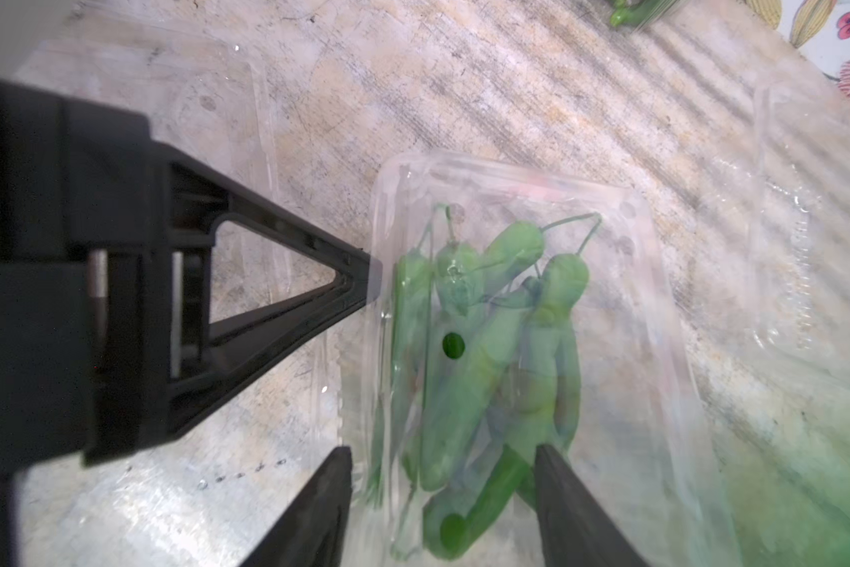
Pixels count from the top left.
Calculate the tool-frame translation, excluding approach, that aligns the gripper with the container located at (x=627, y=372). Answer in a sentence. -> The alignment correction needed for the container located at (x=627, y=372) in the gripper's frame is 0.116 metres right and 0.058 metres down.
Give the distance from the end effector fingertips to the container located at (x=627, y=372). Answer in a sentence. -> The container located at (x=627, y=372) sits 0.167 metres from the gripper's fingertips.
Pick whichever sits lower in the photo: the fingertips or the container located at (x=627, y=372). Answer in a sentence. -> In the photo, the fingertips appear lower than the container located at (x=627, y=372).
